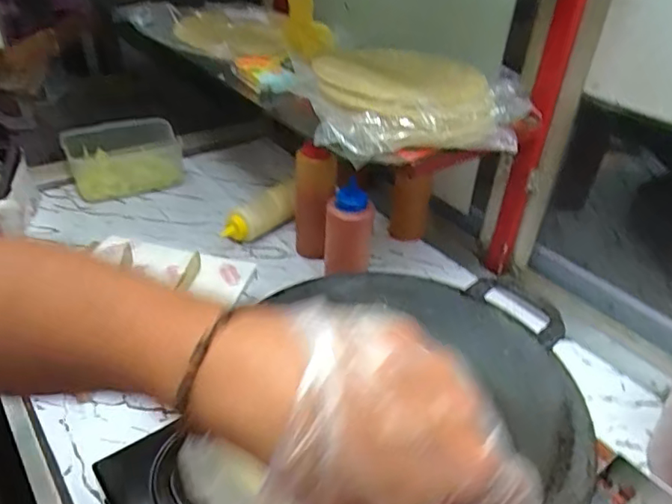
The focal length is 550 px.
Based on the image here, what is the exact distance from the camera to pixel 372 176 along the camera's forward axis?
3.931 feet

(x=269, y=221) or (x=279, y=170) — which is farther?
(x=279, y=170)

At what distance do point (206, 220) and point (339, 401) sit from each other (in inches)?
33.00

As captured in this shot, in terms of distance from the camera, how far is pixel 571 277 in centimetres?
86.4

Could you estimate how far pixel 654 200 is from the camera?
96.6cm

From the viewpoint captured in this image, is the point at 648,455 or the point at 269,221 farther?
the point at 269,221

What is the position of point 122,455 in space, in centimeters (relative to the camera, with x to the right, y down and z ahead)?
(-18.9, 18.0, 48.9)

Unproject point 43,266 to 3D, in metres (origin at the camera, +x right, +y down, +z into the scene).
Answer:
(-0.153, 0.008, 0.289)

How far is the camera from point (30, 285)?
0.28 m

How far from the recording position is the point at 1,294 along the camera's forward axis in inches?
11.37

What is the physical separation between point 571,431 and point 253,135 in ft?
3.17

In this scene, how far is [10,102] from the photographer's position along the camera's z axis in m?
1.22

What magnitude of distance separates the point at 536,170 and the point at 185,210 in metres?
0.62

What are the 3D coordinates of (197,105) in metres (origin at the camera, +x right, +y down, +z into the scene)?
(-0.389, -0.412, 1.559)

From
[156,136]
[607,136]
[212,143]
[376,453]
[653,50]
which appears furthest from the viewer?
[212,143]

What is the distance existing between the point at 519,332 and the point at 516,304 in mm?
36

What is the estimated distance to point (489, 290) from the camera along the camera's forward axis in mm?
603

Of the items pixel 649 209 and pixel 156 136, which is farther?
pixel 156 136

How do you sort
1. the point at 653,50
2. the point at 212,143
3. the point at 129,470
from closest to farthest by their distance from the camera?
the point at 129,470, the point at 653,50, the point at 212,143

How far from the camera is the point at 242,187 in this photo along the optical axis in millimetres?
1146

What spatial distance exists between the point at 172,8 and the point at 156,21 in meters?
0.04

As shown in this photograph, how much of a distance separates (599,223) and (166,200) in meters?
0.82

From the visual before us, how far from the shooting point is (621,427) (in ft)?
2.15
